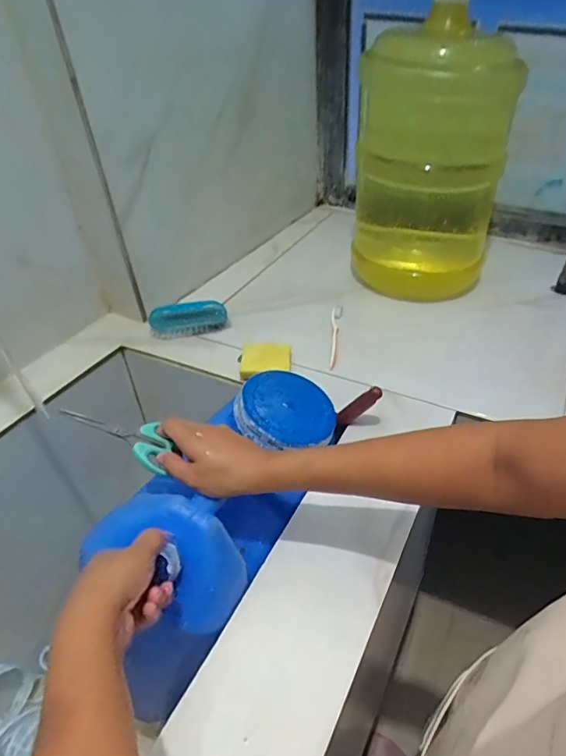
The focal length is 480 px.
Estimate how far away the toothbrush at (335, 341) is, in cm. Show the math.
Opposite edges: (337, 305), (330, 369)
Actual span across the line of sight ≈ 10.8 cm
Span in pixels = √((337 − 330)² + (369 − 305)²) = 64 px
Depth = focal length × actual span / span in pixels = 480 × 10.8 / 64 = 81.0 cm
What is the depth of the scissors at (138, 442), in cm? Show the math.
Opposite edges: (67, 409), (166, 475)
Actual span across the line of sight ≈ 11.5 cm
Span in pixels = √((166 − 67)² + (475 − 409)²) = 119 px
Depth = focal length × actual span / span in pixels = 480 × 11.5 / 119 = 46.4 cm
